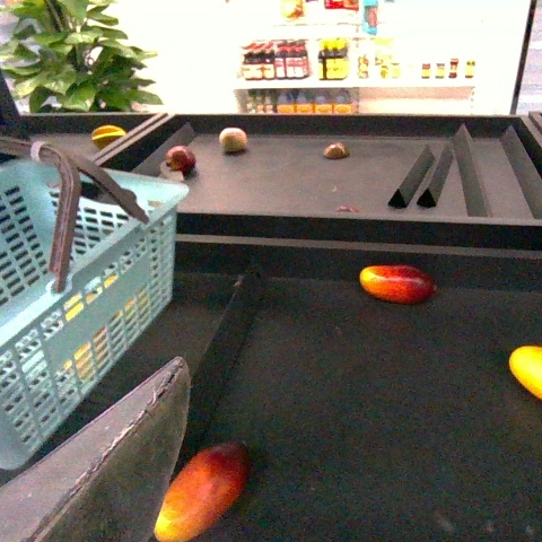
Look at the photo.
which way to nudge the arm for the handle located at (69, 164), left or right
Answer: Left
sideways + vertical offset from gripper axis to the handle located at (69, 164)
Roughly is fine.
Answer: Left by 26cm and down by 5cm
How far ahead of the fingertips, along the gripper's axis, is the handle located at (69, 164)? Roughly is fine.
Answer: 33cm
